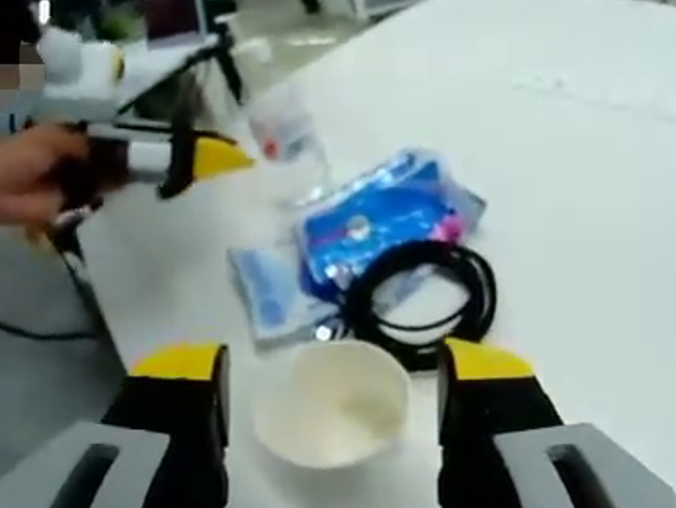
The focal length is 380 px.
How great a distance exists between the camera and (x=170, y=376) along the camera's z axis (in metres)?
0.09

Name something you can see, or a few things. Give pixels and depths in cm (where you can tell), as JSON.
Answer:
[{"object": "cable", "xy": [418, 289]}, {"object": "table", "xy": [660, 170]}, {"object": "blue packet", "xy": [377, 218], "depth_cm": 31.6}, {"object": "paper cup", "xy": [332, 405], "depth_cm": 21.8}, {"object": "bottle", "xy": [282, 131], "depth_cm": 32.3}]

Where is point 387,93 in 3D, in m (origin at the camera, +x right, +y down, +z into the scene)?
(0.076, -0.235, 0.519)

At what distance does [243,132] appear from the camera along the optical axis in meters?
0.57

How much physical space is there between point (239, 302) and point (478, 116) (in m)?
0.34

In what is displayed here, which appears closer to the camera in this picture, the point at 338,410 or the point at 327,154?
the point at 338,410

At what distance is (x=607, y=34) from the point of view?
1.544ft

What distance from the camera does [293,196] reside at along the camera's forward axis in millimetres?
395

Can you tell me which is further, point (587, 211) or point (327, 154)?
point (327, 154)

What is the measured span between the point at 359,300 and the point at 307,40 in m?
3.78

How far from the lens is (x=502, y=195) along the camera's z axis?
12.67 inches

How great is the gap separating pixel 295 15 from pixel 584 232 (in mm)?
4662

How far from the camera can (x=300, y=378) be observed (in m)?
0.19

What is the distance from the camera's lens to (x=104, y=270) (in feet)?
1.37

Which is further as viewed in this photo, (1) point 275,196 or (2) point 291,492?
(1) point 275,196

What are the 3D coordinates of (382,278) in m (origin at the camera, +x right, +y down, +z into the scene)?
(0.034, 0.019, 0.286)

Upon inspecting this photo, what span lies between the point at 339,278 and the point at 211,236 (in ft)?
0.62

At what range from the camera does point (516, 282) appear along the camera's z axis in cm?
26.2
